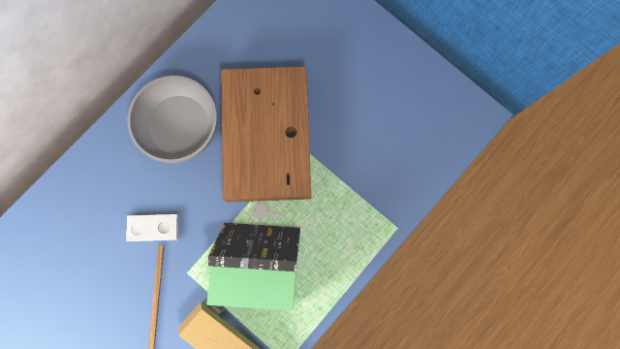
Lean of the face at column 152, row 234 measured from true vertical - 89 degrees
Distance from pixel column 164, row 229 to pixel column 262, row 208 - 16 centimeters
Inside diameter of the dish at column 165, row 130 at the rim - 14 centimeters
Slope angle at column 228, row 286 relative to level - 0 degrees
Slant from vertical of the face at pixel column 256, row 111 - 90 degrees
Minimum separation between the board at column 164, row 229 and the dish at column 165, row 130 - 8 centimeters
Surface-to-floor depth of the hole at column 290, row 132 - 3 centimeters
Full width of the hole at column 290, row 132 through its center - 2 centimeters
